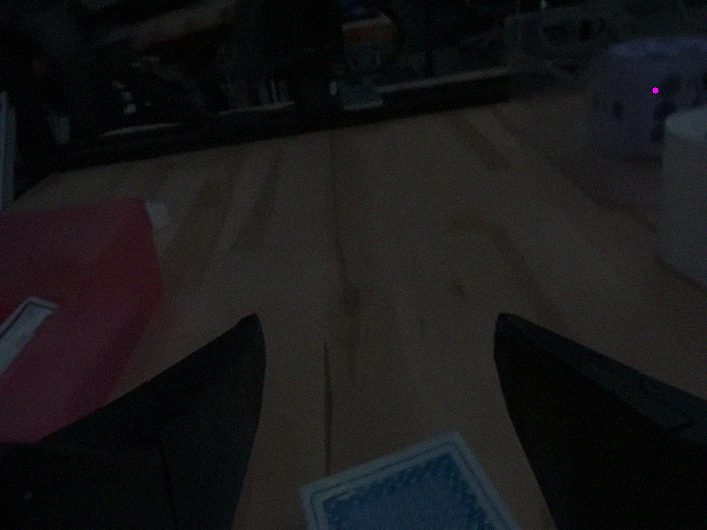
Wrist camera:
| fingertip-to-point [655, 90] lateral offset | 22.5 cm right |
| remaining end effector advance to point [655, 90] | 29.0 cm |
